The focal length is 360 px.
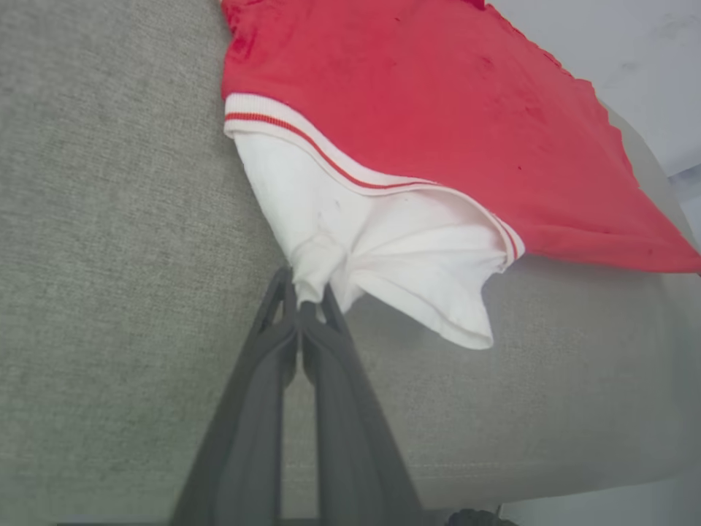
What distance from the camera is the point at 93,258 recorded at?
0.119 meters

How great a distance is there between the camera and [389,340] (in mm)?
181

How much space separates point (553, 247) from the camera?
25.2cm

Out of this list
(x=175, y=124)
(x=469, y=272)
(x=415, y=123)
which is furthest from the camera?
(x=415, y=123)

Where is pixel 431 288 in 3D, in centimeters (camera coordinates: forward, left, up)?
(15.9, -3.5, -1.1)

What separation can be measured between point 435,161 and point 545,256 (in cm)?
11.2

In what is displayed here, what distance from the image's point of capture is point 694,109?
2.867ft

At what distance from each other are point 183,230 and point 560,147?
308 mm

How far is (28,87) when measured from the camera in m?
0.114

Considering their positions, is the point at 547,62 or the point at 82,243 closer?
the point at 82,243

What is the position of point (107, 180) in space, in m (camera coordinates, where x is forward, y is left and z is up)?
(0.125, 0.091, 0.031)

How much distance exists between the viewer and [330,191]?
16.0 cm

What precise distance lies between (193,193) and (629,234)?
1.131 feet

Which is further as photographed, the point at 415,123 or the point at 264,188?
the point at 415,123

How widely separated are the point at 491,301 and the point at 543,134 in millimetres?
164

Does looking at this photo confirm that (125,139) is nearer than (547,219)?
Yes

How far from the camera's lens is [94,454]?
11.3 centimetres

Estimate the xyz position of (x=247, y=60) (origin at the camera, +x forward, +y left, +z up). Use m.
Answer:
(0.162, 0.048, 0.096)

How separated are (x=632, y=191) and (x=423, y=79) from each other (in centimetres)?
26.3

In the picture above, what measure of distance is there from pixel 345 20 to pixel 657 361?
1.237 feet

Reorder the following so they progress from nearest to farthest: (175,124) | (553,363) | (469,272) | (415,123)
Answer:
(175,124) < (469,272) < (415,123) < (553,363)

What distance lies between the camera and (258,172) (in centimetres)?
14.3

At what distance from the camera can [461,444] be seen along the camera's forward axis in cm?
20.1
